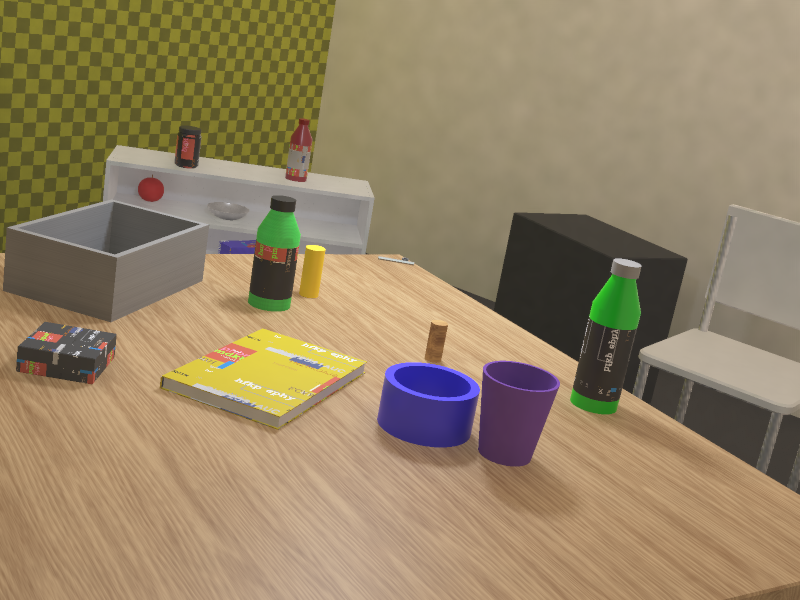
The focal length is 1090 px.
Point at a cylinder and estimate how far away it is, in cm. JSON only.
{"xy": [436, 341], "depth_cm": 124.3}
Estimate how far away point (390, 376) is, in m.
1.055
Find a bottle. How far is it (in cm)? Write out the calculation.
Position in the image: (275, 257)
Endpoints: (267, 310), (284, 196)
Size in the image = √((284 − 267)² + (310 − 196)²) = 115 px
Physical size ≈ 14.0 cm
Depth = focal length × physical size ÷ size in the image = 1090 × 14.0 ÷ 115 = 132.7 cm
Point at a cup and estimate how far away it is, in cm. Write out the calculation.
Position in the image: (514, 410)
Endpoints: (512, 465), (522, 363)
Size in the image = √((522 − 512)² + (465 − 363)²) = 102 px
Physical size ≈ 10.0 cm
Depth = focal length × physical size ÷ size in the image = 1090 × 10.0 ÷ 102 = 106.9 cm
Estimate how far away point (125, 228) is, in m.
1.400
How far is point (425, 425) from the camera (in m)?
1.026
